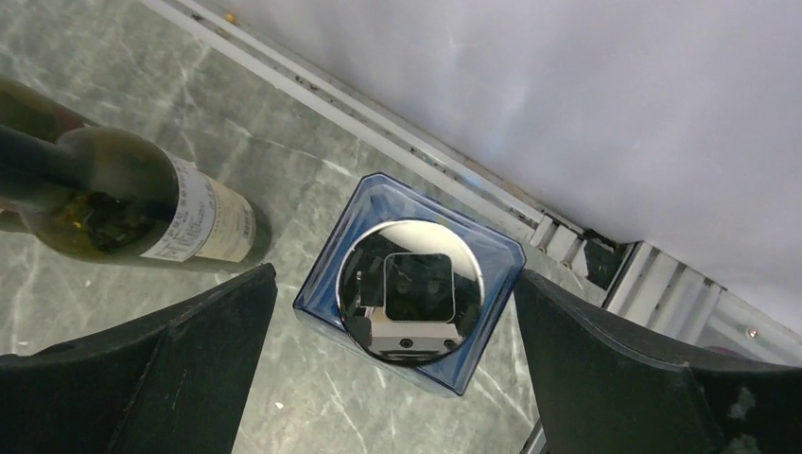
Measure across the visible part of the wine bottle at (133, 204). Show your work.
Actual span ≈ 6.9 cm
Edges: (129, 264), (139, 137)
Apparent span = √((139 − 129)² + (264 − 137)²) = 127 px
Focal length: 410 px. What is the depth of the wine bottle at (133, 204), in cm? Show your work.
Distance = focal length × actual span / apparent span = 410 × 6.9 / 127 = 22.3 cm
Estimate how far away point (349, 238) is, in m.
0.14
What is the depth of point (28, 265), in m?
0.39
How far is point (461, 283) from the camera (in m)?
0.12
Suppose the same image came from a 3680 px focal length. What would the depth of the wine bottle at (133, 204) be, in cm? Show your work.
Distance = focal length × actual span / apparent span = 3680 × 6.9 / 127 = 199.9 cm
